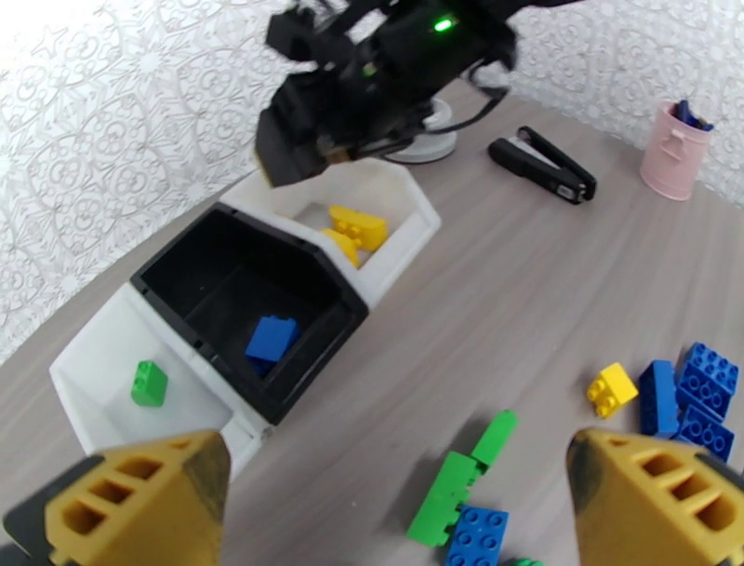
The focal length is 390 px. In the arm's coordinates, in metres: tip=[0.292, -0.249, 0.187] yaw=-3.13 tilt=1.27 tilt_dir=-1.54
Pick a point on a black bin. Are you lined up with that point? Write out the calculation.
Black bin: pixel (231, 270)
Where the gripper would land if lowered vertically: (410, 526)
Error right in the picture ≈ -0.179 m
Error up in the picture ≈ 0.243 m
Picture right, in the arm's axes = (cos(yaw), sin(yaw)) = (cos(-3.13), sin(-3.13)) = (-1.000, -0.012)
Picture up, in the arm's axes = (-sin(yaw), cos(yaw)) = (0.012, -1.000)
Move = error right × picture right + error up × picture up = -0.179 × (-1.000, -0.012) + 0.243 × (0.012, -1.000) = (0.182, -0.241) m
New position = tip + move = (0.292, -0.249) + (0.182, -0.241) = (0.474, -0.490) m
Length of the move = √(0.182² + (-0.241)²) = 0.302 m
Lined up (within 0.02 m)? 0.302 ≥ 0.02, so no
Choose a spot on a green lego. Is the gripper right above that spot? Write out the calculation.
Green lego: pixel (492, 443)
Where the gripper would land if lowered vertically: (410, 526)
Error right in the picture ≈ 0.055 m
Error up in the picture ≈ 0.052 m
Picture right, in the arm's axes = (cos(yaw), sin(yaw)) = (cos(-3.13), sin(-3.13)) = (-1.000, -0.012)
Picture up, in the arm's axes = (-sin(yaw), cos(yaw)) = (0.012, -1.000)
Move = error right × picture right + error up × picture up = 0.055 × (-1.000, -0.012) + 0.052 × (0.012, -1.000) = (-0.054, -0.053) m
New position = tip + move = (0.292, -0.249) + (-0.054, -0.053) = (0.238, -0.302) m
Length of the move = √((-0.054)² + (-0.053)²) = 0.076 m
Lined up (within 0.02 m)? 0.076 ≥ 0.02, so no
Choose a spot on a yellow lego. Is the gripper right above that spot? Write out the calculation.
Yellow lego: pixel (613, 390)
Where the gripper would land if lowered vertically: (410, 526)
Error right in the picture ≈ 0.151 m
Error up in the picture ≈ 0.076 m
Picture right, in the arm's axes = (cos(yaw), sin(yaw)) = (cos(-3.13), sin(-3.13)) = (-1.000, -0.012)
Picture up, in the arm's axes = (-sin(yaw), cos(yaw)) = (0.012, -1.000)
Move = error right × picture right + error up × picture up = 0.151 × (-1.000, -0.012) + 0.076 × (0.012, -1.000) = (-0.150, -0.078) m
New position = tip + move = (0.292, -0.249) + (-0.150, -0.078) = (0.142, -0.327) m
Length of the move = √((-0.150)² + (-0.078)²) = 0.169 m
Lined up (within 0.02 m)? 0.169 ≥ 0.02, so no
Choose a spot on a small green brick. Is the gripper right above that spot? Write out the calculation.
Small green brick: pixel (151, 382)
Where the gripper would land if lowered vertically: (410, 526)
Error right in the picture ≈ -0.222 m
Error up in the picture ≈ 0.100 m
Picture right, in the arm's axes = (cos(yaw), sin(yaw)) = (cos(-3.13), sin(-3.13)) = (-1.000, -0.012)
Picture up, in the arm's axes = (-sin(yaw), cos(yaw)) = (0.012, -1.000)
Move = error right × picture right + error up × picture up = -0.222 × (-1.000, -0.012) + 0.100 × (0.012, -1.000) = (0.223, -0.097) m
New position = tip + move = (0.292, -0.249) + (0.223, -0.097) = (0.515, -0.346) m
Length of the move = √(0.223² + (-0.097)²) = 0.243 m
Lined up (within 0.02 m)? 0.243 ≥ 0.02, so no
